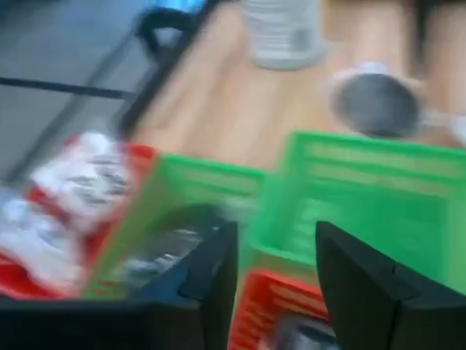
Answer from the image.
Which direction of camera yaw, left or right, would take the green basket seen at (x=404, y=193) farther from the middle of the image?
left
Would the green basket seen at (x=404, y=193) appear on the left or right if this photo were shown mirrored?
left
